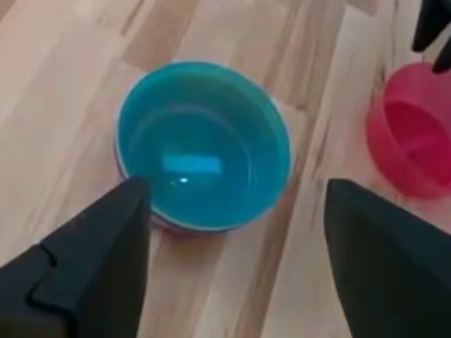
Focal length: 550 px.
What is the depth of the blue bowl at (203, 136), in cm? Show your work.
Real span ≈ 12.2 cm
Edges: (147, 75), (258, 214)
Apparent span = √((258 − 147)² + (214 − 75)²) = 178 px
Distance = focal length × real span ÷ apparent span = 550 × 12.2 ÷ 178 = 37.7 cm
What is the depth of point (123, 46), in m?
0.45
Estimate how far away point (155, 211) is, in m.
0.37
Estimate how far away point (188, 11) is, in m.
0.49
